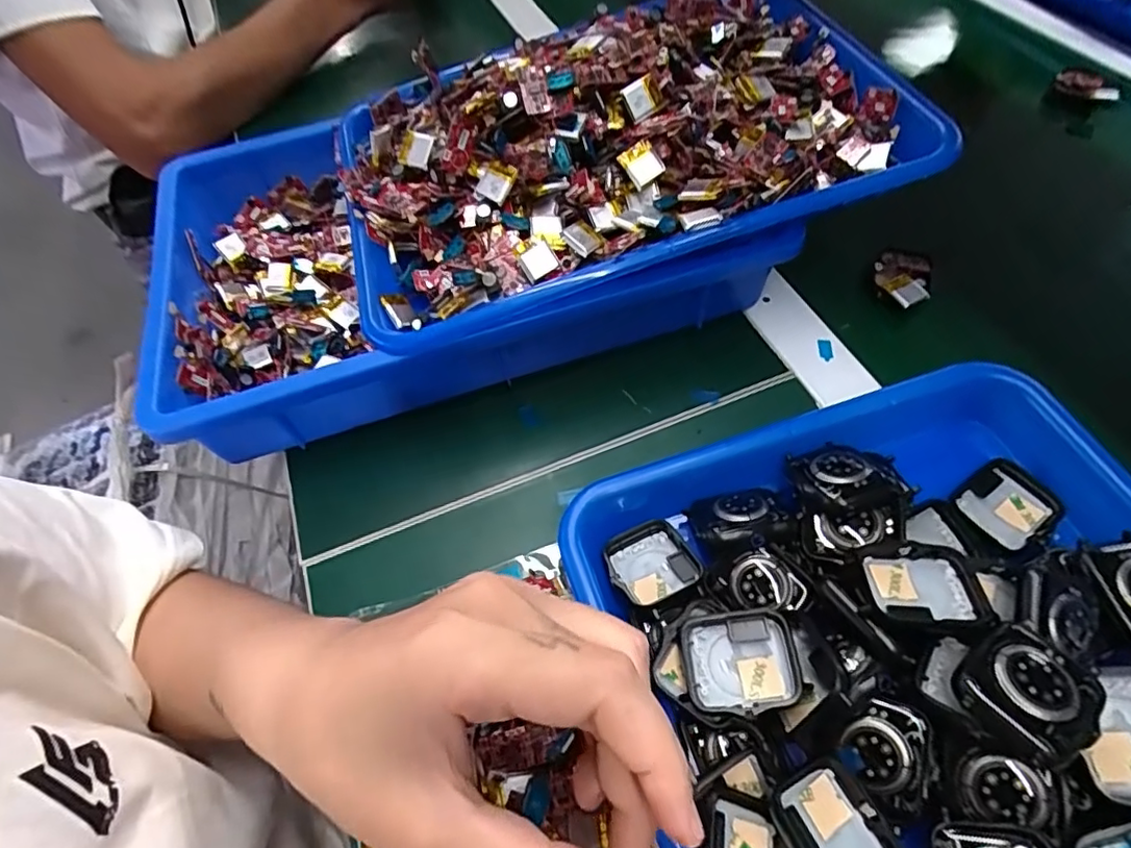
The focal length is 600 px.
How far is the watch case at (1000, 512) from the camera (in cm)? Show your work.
Edges: (969, 477), (1044, 536)
Actual span ≈ 4.4 cm
Span in pixels = sqrt((1044 - 969)^2 + (536 - 477)^2) = 95 px
Depth = focal length * actual span / span in pixels = 600 * 4.4 / 95 = 27.8 cm
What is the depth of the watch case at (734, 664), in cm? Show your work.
Edges: (684, 667), (800, 667)
Actual span ≈ 4.5 cm
Span in pixels = 800 - 684 = 116 px
Depth = focal length * actual span / span in pixels = 600 * 4.5 / 116 = 23.3 cm
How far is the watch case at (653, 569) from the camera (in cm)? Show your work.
Edges: (611, 581), (683, 542)
Actual span ≈ 3.7 cm
Span in pixels = sqrt((683 - 611)^2 + (581 - 542)^2) = 82 px
Depth = focal length * actual span / span in pixels = 600 * 3.7 / 82 = 27.1 cm
